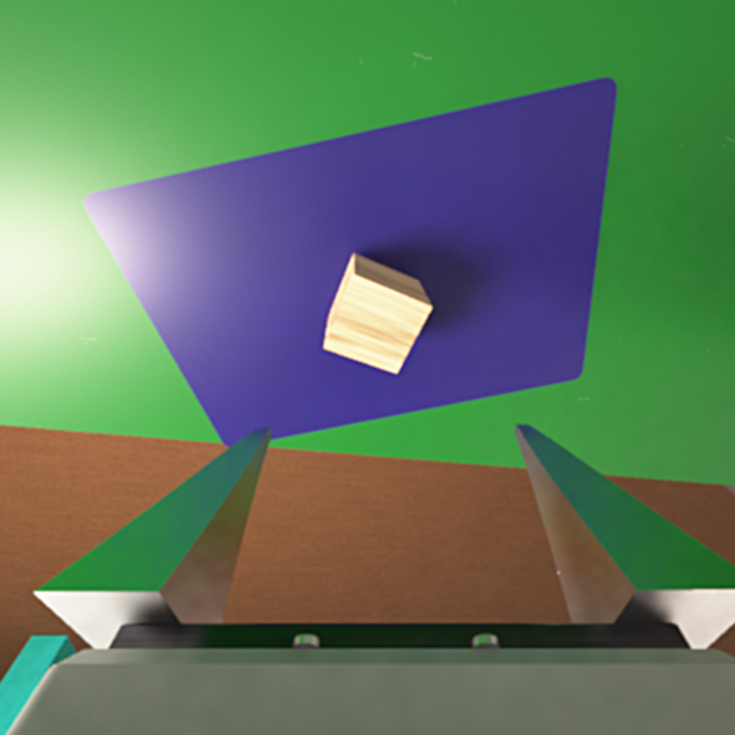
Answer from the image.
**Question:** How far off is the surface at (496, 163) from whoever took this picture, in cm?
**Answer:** 21.4 centimetres

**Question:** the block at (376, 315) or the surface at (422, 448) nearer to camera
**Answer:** the block at (376, 315)

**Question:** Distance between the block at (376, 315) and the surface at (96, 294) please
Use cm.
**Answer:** 19.8 centimetres

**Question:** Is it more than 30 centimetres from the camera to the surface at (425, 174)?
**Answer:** no

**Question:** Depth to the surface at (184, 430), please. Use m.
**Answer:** 0.319 metres

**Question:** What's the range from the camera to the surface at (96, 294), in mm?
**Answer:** 254 millimetres

